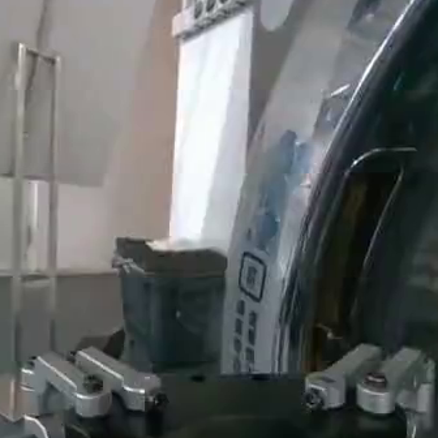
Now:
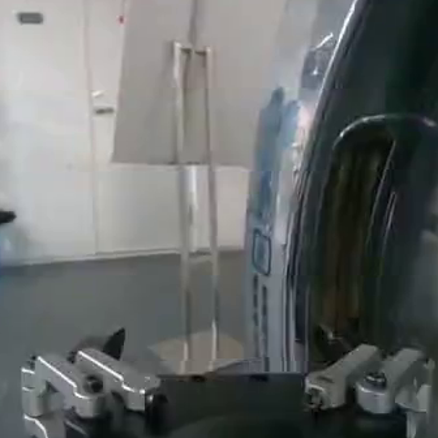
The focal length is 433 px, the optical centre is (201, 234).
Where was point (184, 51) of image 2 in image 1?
[30, 54]
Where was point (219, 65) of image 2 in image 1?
[69, 76]
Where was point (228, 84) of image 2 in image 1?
[78, 97]
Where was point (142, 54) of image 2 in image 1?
out of view
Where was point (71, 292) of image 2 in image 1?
out of view
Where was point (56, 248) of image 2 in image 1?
out of view
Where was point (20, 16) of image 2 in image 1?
out of view
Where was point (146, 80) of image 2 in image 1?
out of view
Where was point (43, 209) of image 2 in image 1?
out of view
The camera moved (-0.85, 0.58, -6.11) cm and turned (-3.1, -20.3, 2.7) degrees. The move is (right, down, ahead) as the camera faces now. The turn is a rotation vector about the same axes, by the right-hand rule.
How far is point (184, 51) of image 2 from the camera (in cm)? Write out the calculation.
In image 1: (30, 54)
Lens distortion: small
Corrected for the turn = (30, 54) rotated by (3.1, 20.3, -2.7) degrees = (181, 45)
Parallax in y = 45 - 51 = -6 px, too small to triangulate
Depth by eye ≈ 137.2 cm
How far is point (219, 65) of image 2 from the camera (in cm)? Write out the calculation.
In image 1: (69, 76)
Lens distortion: small
Corrected for the turn = (69, 76) rotated by (3.1, 20.3, -2.7) degrees = (218, 59)
Parallax in y = 59 - 65 = -6 px, too small to triangulate
Depth by eye ≈ 144.5 cm
